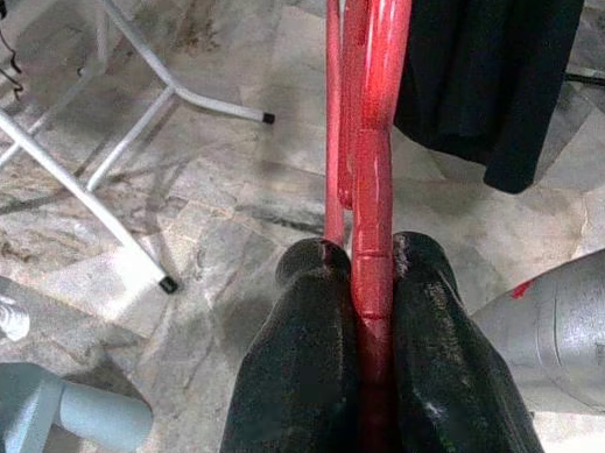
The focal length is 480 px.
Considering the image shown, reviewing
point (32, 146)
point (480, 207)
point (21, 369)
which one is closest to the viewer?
point (21, 369)

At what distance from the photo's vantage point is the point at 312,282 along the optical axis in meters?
0.072

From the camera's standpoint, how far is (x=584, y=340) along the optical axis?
240 mm

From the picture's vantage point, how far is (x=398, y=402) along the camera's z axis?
64 mm

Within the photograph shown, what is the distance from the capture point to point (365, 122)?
0.078 meters

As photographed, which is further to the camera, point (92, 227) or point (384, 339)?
point (92, 227)

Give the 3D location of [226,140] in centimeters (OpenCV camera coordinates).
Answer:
(-17.0, -19.4, 108.1)

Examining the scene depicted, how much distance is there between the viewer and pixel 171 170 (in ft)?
3.416

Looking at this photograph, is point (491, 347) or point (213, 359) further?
point (213, 359)

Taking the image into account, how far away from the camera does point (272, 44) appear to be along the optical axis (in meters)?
1.285

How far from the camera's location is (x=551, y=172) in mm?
1060

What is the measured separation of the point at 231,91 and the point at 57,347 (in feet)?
2.293

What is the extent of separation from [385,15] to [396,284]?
0.133ft

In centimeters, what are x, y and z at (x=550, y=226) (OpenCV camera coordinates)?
(52.5, 0.0, 97.9)

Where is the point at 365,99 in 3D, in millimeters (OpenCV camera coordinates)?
(10, -20, 75)

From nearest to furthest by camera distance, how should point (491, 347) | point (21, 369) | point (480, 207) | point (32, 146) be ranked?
point (491, 347) → point (21, 369) → point (32, 146) → point (480, 207)

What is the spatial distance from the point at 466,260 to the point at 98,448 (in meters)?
0.737

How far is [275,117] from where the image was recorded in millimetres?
1122

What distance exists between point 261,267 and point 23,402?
0.448 metres

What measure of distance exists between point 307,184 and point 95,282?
455 millimetres

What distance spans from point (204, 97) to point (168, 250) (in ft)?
1.313

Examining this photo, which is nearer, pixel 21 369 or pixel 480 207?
pixel 21 369

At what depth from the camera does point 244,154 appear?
3.458ft
